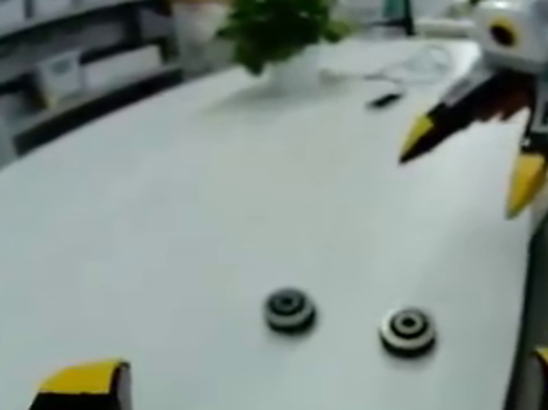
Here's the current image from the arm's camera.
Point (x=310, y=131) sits 27.8 in from the camera.
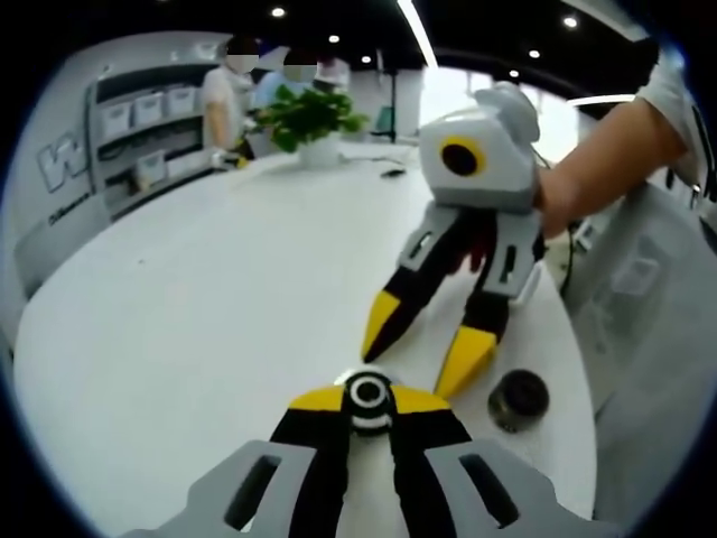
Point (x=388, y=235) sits 12.5 in from the camera.
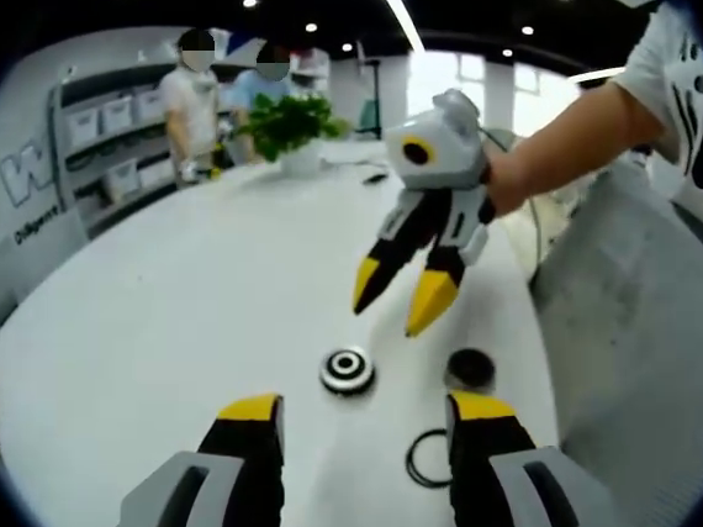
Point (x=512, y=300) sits 10.6 in from the camera.
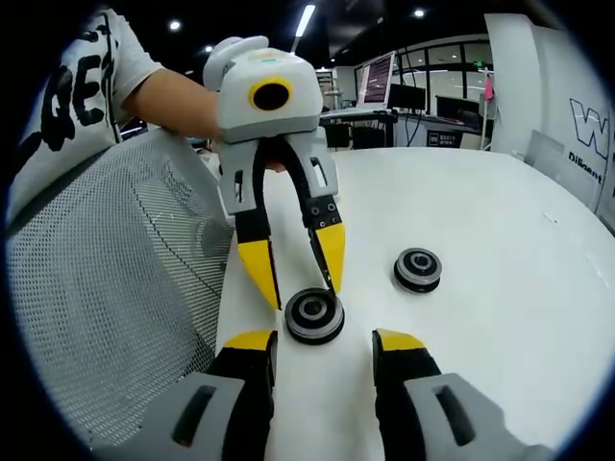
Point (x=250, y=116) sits 4.5 in from the camera.
